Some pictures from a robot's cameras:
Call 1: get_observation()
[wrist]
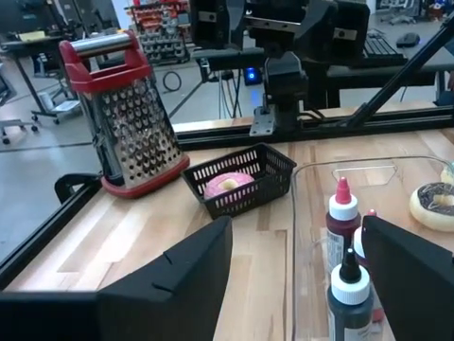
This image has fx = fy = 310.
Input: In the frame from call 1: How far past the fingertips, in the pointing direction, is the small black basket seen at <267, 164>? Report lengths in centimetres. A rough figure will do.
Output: About 42 cm
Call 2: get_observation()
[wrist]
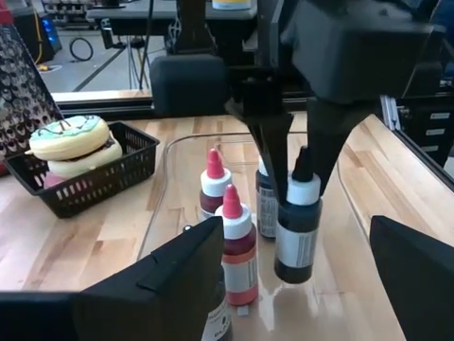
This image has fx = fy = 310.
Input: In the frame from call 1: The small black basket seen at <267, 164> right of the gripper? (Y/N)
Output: N
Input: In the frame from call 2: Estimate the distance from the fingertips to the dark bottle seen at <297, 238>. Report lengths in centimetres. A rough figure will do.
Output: About 13 cm
